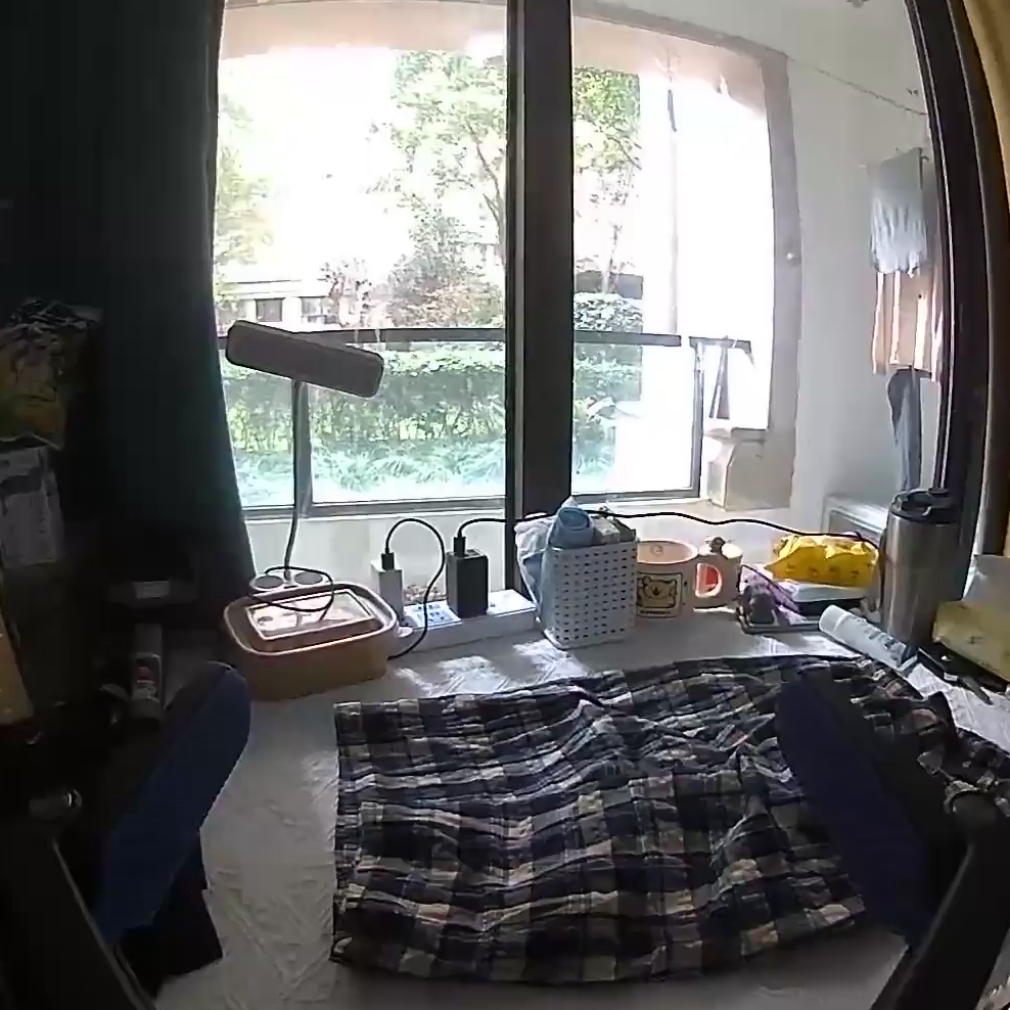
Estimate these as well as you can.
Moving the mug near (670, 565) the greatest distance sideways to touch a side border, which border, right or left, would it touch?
left
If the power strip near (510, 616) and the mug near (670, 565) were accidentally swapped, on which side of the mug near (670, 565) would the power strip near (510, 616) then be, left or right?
right
